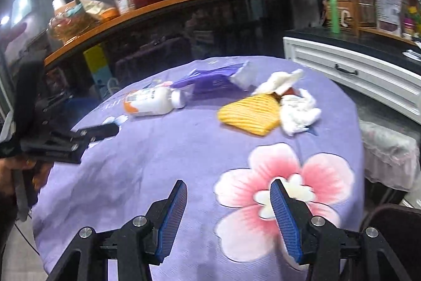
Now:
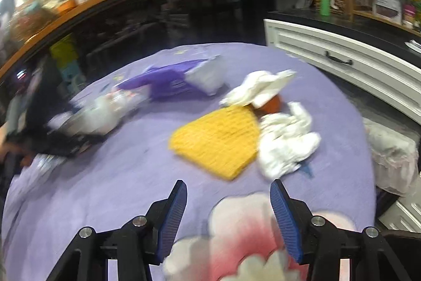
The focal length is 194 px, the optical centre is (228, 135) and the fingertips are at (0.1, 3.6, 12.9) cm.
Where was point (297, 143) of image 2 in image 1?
[305, 113]
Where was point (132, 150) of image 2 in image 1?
[185, 125]
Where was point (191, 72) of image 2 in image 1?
[234, 74]
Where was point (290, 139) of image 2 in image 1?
[301, 111]
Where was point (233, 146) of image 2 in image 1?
[262, 117]
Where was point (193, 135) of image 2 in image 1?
[234, 110]
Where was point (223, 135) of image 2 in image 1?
[255, 111]
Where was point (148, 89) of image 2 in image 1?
[193, 87]
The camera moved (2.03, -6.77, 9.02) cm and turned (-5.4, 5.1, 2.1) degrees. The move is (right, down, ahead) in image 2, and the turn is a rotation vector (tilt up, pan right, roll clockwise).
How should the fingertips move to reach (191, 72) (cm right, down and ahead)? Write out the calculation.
Same point in image 1: (234, 74)
Lens distortion: small
With the camera's turn undone = (234, 74) rotated by (5.4, -5.1, -2.1) degrees = (214, 53)
Shift in x = 214 - 191 = 23 px
Pixels from centre = 214 - 228 = -14 px
Depth = (focal length * move right - pixels from centre * move ahead) / shift = (194 * 2.03 - (-14) * 9.02) / 23 = (393.82 - (-126.28)) / 23 = 520.1 / 23 = 22.6 cm
Right of the camera: about -4.5 cm
Down from the camera: about -7.6 cm
Offset = (right, down, depth) - fingertips = (-4.5, -7.6, 22.6) - (0.1, 3.6, 12.9) = (-4.6, -11.2, 9.7) cm
Would closing now pinch that exact spot? no
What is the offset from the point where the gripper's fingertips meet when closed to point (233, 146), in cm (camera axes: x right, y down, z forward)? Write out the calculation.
Same point in image 1: (262, 117)
Lens distortion: small
With the camera's turn undone = (262, 117) rotated by (5.4, -5.1, -2.1) degrees = (244, 98)
Shift in y = 98 - 146 = -48 px
Pixels from centre = 98 - 135 = -37 px
Depth = (focal length * move down - pixels from centre * move ahead) / shift = (194 * (-6.77) - (-37) * 9.02) / (-48) = (-1313.38 - (-333.74)) / (-48) = -979.64 / (-48) = 20.4 cm
Right of the camera = (x - centre x) * depth / focal length = (233 - 228) * 20.4 / 194 = 0.5 cm
Down from the camera = (y - centre y) * depth / focal length = (146 - 135) * 20.4 / 194 = 1.2 cm
Offset = (right, down, depth) - fingertips = (0.5, 1.2, 20.4) - (0.1, 3.6, 12.9) = (0.4, -2.4, 7.5) cm
Would closing now pinch that exact spot? no
